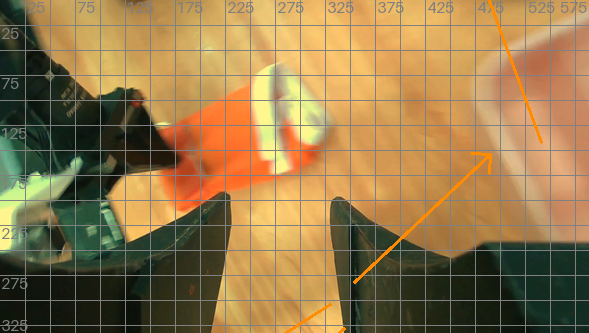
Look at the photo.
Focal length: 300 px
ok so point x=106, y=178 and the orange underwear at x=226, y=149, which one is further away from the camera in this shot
The orange underwear at x=226, y=149 is farther.
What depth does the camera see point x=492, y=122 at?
Roughly 25.7 cm from the viewpoint.
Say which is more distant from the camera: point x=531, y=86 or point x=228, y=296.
Probably point x=228, y=296.
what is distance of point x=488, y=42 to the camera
Its depth is about 25.8 cm.
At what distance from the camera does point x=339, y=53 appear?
It's about 29.5 cm away.
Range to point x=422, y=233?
Roughly 27.4 cm.
